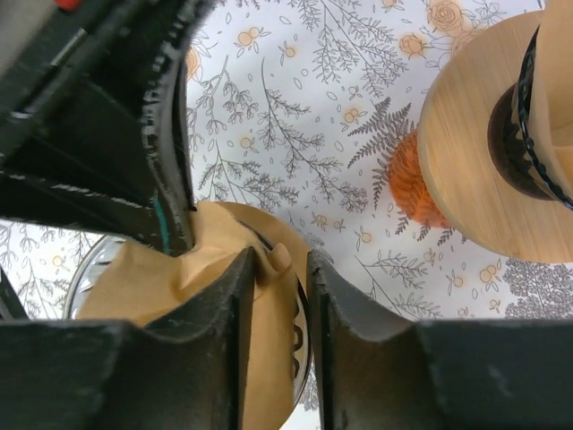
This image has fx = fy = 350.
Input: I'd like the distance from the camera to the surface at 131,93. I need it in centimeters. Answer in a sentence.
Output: I'd say 8.6 cm.
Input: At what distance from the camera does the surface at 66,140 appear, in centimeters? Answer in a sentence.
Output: The camera is 9.7 cm from the surface at 66,140.
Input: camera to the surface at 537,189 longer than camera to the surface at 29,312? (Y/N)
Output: N
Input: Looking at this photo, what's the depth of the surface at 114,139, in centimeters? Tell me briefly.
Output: About 9.7 cm from the camera.
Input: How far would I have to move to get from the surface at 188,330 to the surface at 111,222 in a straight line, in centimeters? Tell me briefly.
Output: roughly 7.8 cm
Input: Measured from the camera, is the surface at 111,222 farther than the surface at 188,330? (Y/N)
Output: Y
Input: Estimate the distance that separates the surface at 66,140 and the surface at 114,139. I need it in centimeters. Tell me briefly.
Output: About 1.3 cm, straight-line.
